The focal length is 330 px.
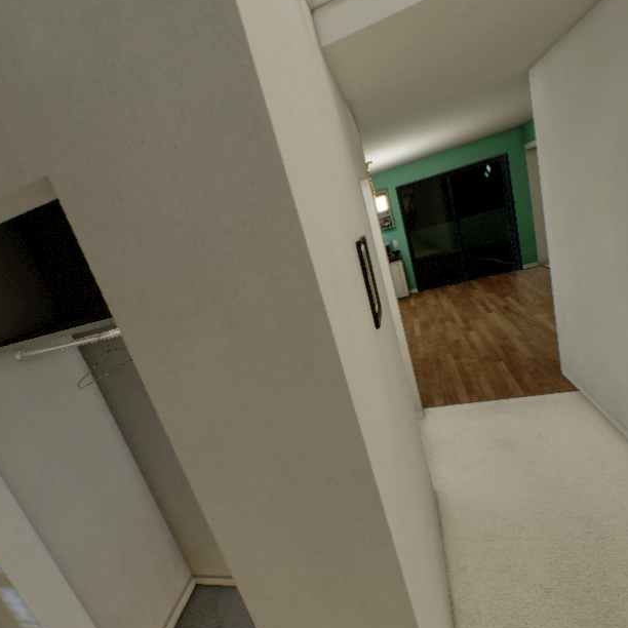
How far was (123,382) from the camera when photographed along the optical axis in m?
1.68

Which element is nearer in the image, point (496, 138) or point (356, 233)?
point (356, 233)

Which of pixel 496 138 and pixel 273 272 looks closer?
pixel 273 272

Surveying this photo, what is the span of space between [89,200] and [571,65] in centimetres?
261

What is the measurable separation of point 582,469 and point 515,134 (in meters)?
5.78

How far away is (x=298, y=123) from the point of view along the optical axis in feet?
2.12

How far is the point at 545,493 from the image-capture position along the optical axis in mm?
1984

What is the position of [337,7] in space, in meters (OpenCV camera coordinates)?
(0.08, -1.12, 1.19)

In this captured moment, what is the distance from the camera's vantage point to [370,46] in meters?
1.35

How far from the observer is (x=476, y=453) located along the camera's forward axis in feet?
7.94

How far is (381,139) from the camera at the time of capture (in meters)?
3.24

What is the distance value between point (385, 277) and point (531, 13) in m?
1.64

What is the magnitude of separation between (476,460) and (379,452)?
80.9 inches

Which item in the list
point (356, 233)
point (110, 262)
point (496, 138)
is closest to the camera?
point (110, 262)

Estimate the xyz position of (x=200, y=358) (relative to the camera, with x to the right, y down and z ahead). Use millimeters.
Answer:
(-224, 88, 650)

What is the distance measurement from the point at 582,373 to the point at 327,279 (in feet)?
9.65

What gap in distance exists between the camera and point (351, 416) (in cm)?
61

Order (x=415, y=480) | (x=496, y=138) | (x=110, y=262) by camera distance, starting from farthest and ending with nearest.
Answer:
(x=496, y=138), (x=415, y=480), (x=110, y=262)

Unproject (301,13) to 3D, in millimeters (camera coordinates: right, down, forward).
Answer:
(-39, -904, 986)

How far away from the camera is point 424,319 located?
17.4 feet

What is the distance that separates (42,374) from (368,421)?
1570 mm

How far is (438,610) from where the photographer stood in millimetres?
1151

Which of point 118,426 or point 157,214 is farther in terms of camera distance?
point 118,426
